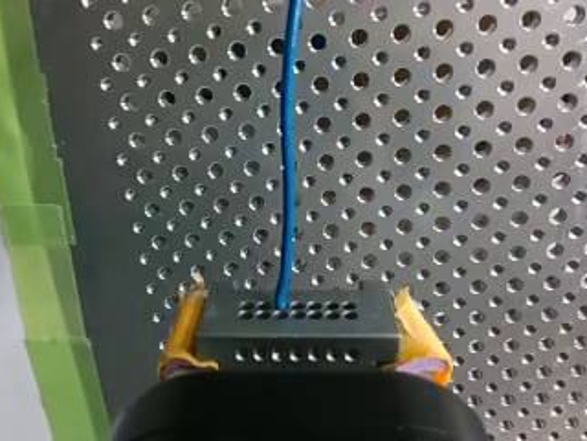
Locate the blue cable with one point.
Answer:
(290, 146)

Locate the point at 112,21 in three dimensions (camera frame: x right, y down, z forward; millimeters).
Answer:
(-90, -99, 277)

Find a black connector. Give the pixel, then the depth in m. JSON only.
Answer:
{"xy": [299, 331], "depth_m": 0.109}

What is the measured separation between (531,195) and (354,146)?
9.7 cm

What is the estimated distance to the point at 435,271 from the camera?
31.5cm

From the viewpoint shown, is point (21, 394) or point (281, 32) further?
point (21, 394)

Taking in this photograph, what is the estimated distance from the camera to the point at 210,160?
30.0 cm

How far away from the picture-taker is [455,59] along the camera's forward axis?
0.897ft

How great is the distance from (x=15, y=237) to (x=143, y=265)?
77mm

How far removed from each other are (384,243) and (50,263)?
0.198 m

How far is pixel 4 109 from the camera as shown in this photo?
297 millimetres

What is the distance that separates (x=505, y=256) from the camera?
0.308 meters

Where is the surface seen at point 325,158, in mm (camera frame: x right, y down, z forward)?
(17, -33, 301)

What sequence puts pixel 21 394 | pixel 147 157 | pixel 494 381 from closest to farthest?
pixel 147 157
pixel 494 381
pixel 21 394

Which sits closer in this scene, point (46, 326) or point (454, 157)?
point (454, 157)

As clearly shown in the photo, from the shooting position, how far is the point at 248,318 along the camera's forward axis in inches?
4.44

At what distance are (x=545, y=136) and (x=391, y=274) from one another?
0.108 metres

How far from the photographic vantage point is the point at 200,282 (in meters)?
0.327

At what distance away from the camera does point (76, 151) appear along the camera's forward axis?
0.303 m
